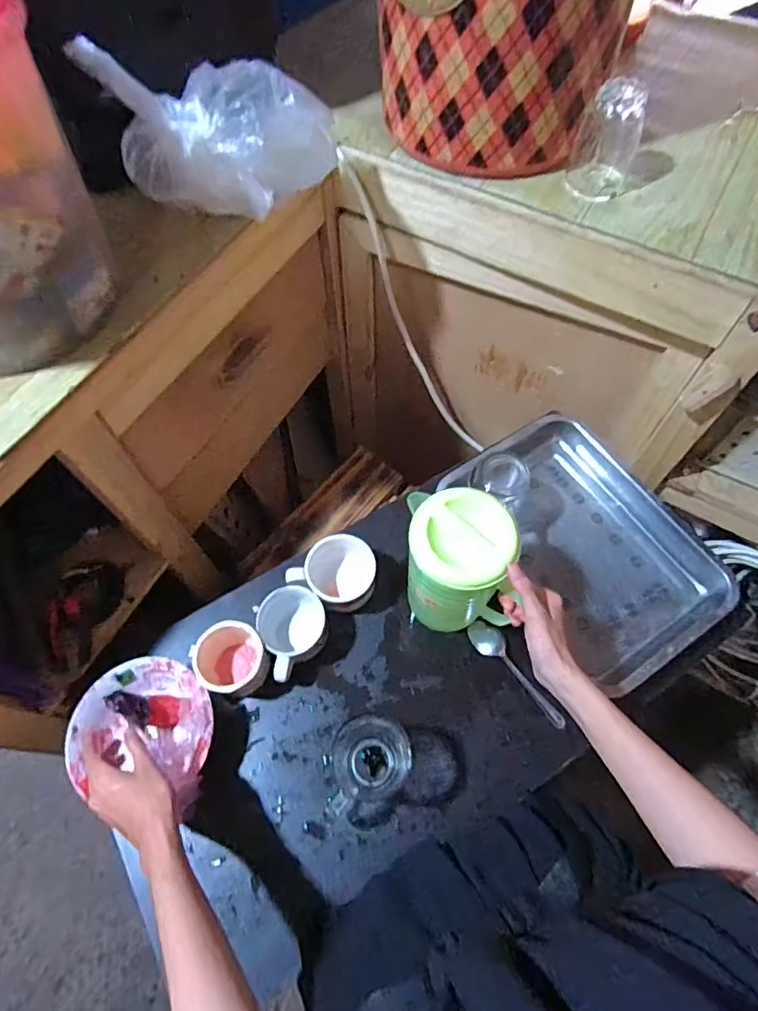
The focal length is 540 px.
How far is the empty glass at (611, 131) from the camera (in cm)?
60.2
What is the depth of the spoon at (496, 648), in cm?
66.5
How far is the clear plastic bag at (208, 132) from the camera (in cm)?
54.8
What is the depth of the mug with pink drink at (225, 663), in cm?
62.6
